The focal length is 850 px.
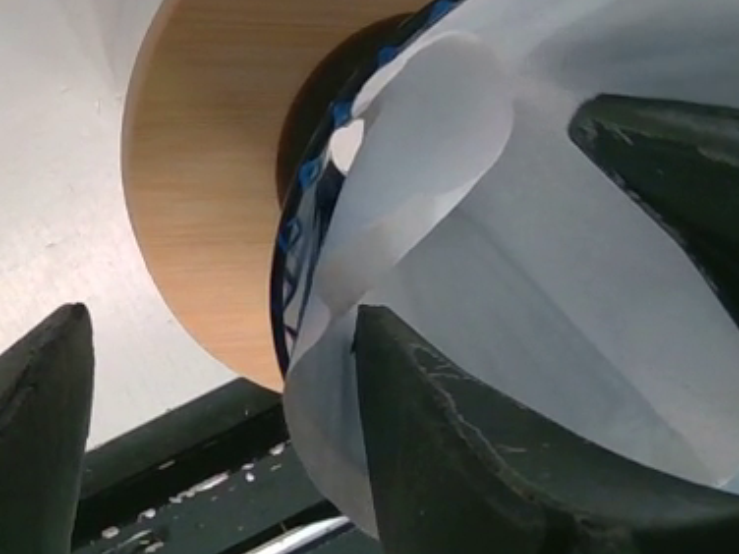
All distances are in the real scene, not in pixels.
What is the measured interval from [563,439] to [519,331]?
75mm

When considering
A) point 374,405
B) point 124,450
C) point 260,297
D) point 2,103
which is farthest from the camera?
point 124,450

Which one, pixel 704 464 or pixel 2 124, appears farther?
pixel 2 124

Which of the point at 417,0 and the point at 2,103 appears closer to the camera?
the point at 417,0

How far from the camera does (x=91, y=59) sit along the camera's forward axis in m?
0.281

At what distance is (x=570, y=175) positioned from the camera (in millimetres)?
158

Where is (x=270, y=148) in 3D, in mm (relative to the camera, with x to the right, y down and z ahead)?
(-20, -26, 167)

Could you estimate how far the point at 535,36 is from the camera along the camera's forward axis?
0.452ft

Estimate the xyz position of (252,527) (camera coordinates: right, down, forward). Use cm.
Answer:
(-5.5, 11.5, 39.4)

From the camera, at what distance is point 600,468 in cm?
8.3

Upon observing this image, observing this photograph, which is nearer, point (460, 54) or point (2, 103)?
point (460, 54)

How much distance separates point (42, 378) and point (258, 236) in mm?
76

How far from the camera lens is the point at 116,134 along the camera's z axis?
29.6cm

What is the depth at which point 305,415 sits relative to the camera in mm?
144

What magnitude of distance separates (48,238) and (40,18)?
81 millimetres

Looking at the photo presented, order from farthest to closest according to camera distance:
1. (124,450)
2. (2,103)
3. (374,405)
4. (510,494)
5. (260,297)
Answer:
1. (124,450)
2. (2,103)
3. (260,297)
4. (374,405)
5. (510,494)

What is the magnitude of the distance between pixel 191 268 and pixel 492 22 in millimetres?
77

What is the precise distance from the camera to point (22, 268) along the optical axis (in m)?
0.302

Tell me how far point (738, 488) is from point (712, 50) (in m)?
0.439

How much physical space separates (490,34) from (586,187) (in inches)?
1.59

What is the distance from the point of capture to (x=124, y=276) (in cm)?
32.1

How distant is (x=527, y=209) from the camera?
0.524 feet

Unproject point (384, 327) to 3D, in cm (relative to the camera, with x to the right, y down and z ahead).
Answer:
(0.2, 0.7, 13.1)
